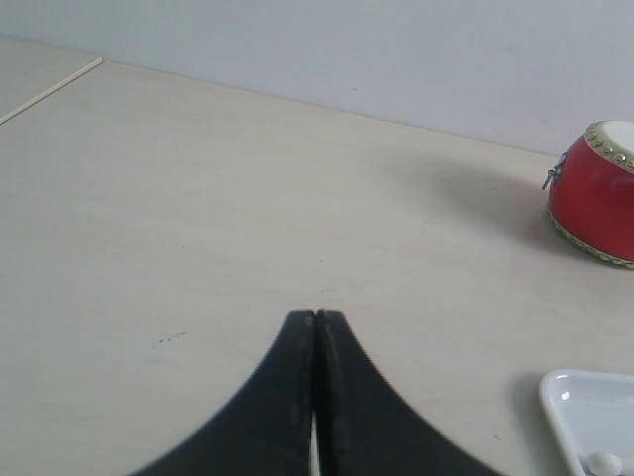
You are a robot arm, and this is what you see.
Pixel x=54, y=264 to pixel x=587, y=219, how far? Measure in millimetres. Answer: Approximately 464 mm
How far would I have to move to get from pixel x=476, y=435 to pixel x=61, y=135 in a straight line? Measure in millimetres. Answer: Approximately 463 mm
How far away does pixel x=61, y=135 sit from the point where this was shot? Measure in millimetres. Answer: Approximately 501 mm
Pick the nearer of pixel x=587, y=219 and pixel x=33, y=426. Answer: Pixel x=33, y=426
